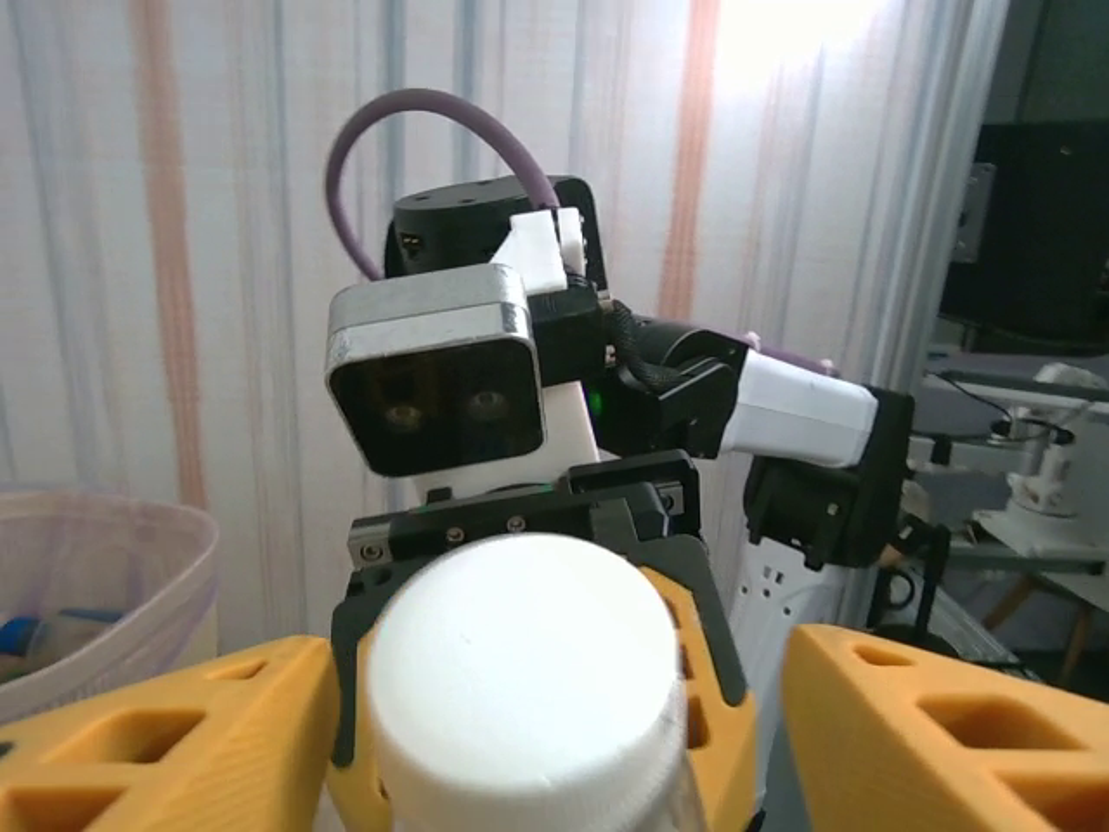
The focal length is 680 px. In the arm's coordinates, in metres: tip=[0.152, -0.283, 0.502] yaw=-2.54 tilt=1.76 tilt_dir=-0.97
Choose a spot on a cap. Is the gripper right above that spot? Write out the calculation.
Cap: at (520, 676)
Spot straight below the gripper: (553, 658)
Error right in the picture ≈ -0.004 m
Error up in the picture ≈ -0.016 m
Picture right, in the arm's axes = (cos(yaw), sin(yaw)) = (cos(-2.54), sin(-2.54)) = (-0.824, -0.566)
Picture up, in the arm's axes = (-sin(yaw), cos(yaw)) = (0.566, -0.824)
Move = error right × picture right + error up × picture up = -0.004 × (-0.824, -0.566) + (-0.016) × (0.566, -0.824) = (-0.006, 0.015) m
New position = tip + move = (0.152, -0.283) + (-0.006, 0.015) = (0.146, -0.268) m
Distance to move = √((-0.006)² + 0.015²) = 0.016 m
Lined up (within 0.02 m)? 0.016 < 0.02, so yes
